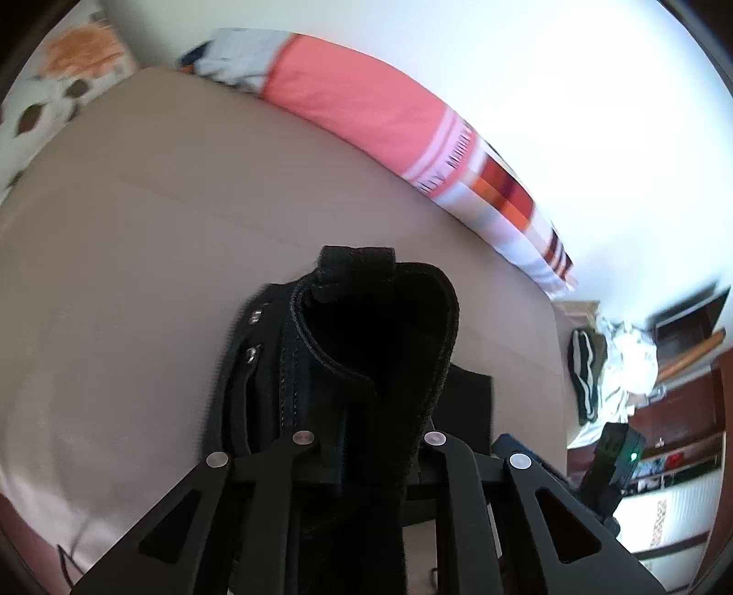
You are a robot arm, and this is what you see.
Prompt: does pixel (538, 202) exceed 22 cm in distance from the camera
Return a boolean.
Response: true

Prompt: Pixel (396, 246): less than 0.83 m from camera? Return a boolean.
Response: true

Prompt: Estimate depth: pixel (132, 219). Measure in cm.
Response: 19.8 cm

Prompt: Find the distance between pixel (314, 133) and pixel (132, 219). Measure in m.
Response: 0.306 m

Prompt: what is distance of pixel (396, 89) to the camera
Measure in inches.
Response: 13.4 in

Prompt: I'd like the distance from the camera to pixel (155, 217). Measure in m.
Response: 0.214 m

